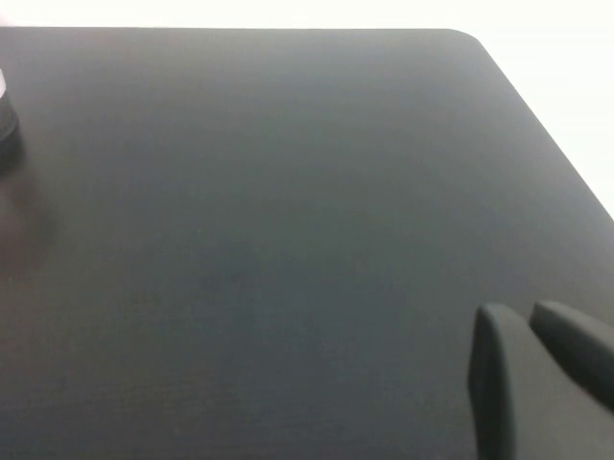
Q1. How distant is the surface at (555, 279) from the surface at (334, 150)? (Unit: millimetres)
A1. 168 millimetres.

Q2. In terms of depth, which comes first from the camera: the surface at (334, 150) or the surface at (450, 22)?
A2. The surface at (334, 150).

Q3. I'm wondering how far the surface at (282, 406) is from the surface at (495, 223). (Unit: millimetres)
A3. 195 millimetres.

